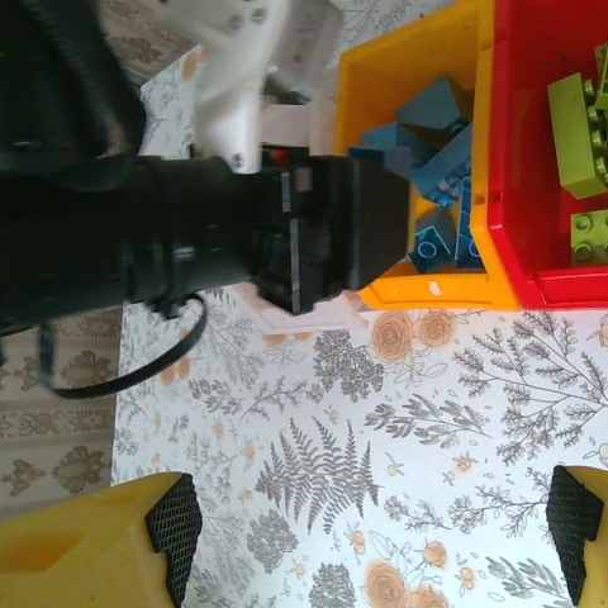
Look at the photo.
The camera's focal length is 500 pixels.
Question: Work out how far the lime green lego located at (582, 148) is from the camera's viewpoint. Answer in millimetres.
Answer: approx. 274mm

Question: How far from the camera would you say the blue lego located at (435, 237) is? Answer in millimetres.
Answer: approx. 352mm

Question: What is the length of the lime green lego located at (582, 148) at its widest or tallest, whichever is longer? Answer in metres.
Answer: approx. 0.069m

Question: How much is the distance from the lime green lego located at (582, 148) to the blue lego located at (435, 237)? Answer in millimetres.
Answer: approx. 113mm

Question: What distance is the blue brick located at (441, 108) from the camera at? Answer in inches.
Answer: approx. 13.4in

